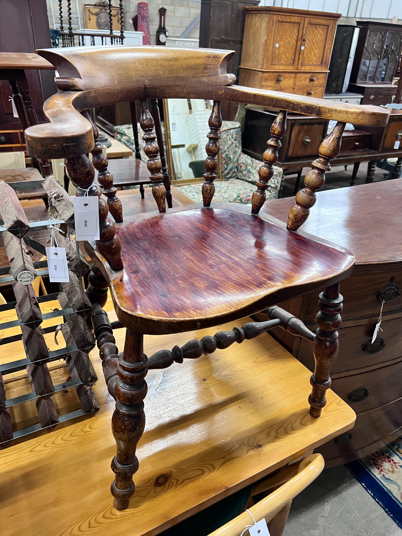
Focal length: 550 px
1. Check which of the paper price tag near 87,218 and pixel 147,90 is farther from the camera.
pixel 147,90
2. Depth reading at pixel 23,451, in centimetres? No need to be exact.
about 124 centimeters
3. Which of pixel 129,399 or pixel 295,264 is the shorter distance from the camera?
pixel 129,399
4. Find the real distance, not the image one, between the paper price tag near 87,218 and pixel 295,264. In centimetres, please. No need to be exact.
about 47 centimeters
